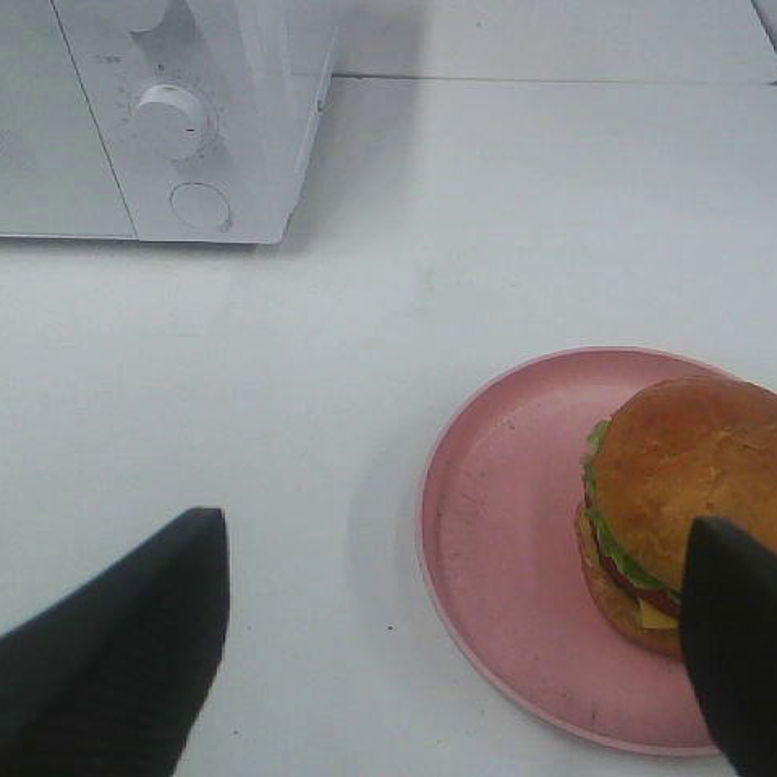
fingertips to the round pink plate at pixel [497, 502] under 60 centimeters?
Yep
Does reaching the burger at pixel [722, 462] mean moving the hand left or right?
Right
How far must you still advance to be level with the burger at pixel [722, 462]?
151 millimeters
